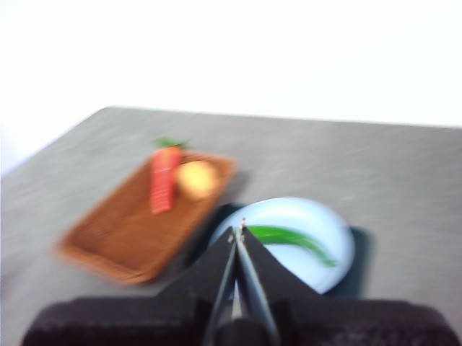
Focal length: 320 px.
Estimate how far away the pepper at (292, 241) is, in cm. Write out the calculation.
Real size ~ 13.0 cm
Opposite edges: (246, 225), (328, 254)
Size in pixels = sqrt((328 - 246)**2 + (254 - 225)**2) = 87 px
Distance = focal length * real size / size in pixels = 320 * 13.0 / 87 = 47.8 cm
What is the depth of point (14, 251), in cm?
60.4
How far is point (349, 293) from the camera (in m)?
0.43
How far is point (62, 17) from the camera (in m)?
0.90
